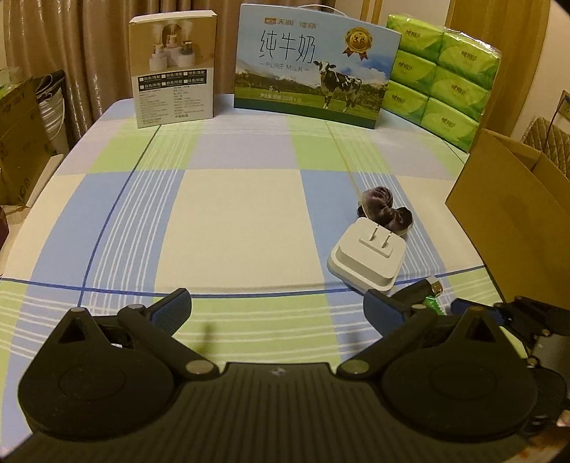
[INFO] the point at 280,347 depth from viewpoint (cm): 18.0
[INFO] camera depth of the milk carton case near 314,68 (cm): 38.7
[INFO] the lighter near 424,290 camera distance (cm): 21.8
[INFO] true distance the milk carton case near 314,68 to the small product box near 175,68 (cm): 22.5
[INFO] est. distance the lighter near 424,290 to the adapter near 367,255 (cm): 7.3
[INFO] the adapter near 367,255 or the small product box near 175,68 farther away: small product box
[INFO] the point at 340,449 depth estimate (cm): 3.5
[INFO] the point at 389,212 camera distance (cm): 24.1
